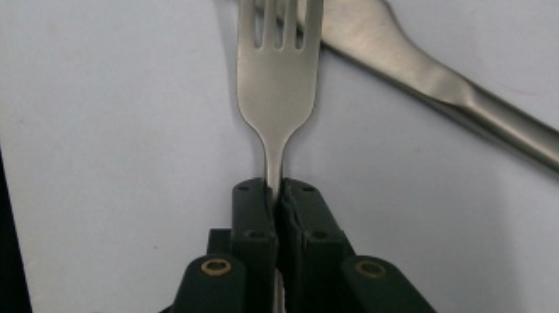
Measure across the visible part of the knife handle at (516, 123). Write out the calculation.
Physical size ≈ 1.1 cm
Edge pixels: (506, 143), (523, 112)
Apparent size = sqrt((523 - 506)^2 + (143 - 112)^2) = 35 px
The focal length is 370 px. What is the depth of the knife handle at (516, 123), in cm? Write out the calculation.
Distance = focal length * physical size / apparent size = 370 * 1.1 / 35 = 11.6 cm
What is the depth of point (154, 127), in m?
0.111
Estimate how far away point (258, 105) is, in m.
0.087
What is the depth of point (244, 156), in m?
0.105
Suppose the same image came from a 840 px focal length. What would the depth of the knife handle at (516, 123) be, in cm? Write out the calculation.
Distance = focal length * physical size / apparent size = 840 * 1.1 / 35 = 26.4 cm
